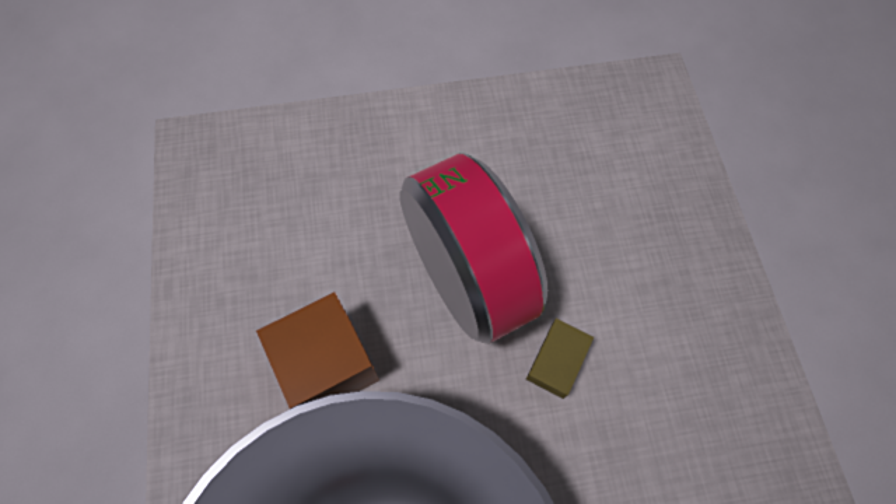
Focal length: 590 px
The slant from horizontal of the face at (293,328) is 0°.
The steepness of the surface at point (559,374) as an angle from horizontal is 0°.
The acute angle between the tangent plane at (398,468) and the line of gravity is 50°.
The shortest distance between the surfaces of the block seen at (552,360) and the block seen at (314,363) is 7.3 centimeters.
